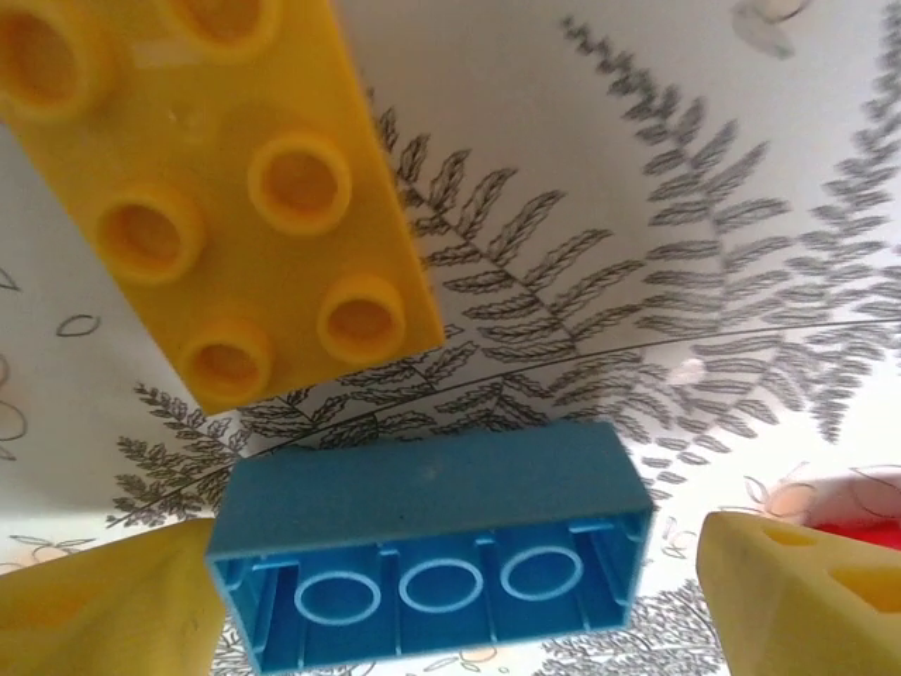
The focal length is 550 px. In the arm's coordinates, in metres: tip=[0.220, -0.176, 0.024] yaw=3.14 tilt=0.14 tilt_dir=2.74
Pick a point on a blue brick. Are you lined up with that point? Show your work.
Blue brick: at (480, 538)
Spot straight below the gripper: (465, 539)
Gap right in the picture: about 0.001 m
Gap up in the picture: about 0.008 m
Picture right, in the arm's axes = (cos(yaw), sin(yaw)) = (cos(3.14), sin(3.14)) = (-1.000, 0.002)
Picture up, in the arm's axes = (-sin(yaw), cos(yaw)) = (-0.002, -1.000)
Move = gap right * picture right + gap up * picture up = 0.001 * (-1.000, 0.002) + 0.008 * (-0.002, -1.000) = (-0.001, -0.008) m
Target = tip + move = (0.220, -0.176) + (-0.001, -0.008) = (0.219, -0.184) m
Length of the move = sqrt((-0.001)^2 + (-0.008)^2) = 0.008 m
Lined up (within 0.02 m)? 0.008 < 0.02, so yes
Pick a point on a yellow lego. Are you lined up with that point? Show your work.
Yellow lego: at (199, 130)
Spot straight below the gripper: (465, 539)
Gap right in the picture: about -0.025 m
Gap up in the picture: about 0.069 m
Picture right, in the arm's axes = (cos(yaw), sin(yaw)) = (cos(3.14), sin(3.14)) = (-1.000, 0.002)
Picture up, in the arm's axes = (-sin(yaw), cos(yaw)) = (-0.002, -1.000)
Move = gap right * picture right + gap up * picture up = -0.025 * (-1.000, 0.002) + 0.069 * (-0.002, -1.000) = (0.025, -0.069) m
Target = tip + move = (0.220, -0.176) + (0.025, -0.069) = (0.245, -0.245) m
Length of the move = sqrt(0.025^2 + (-0.069)^2) = 0.073 m
Lined up (within 0.02 m)? 0.073 >= 0.02, so no
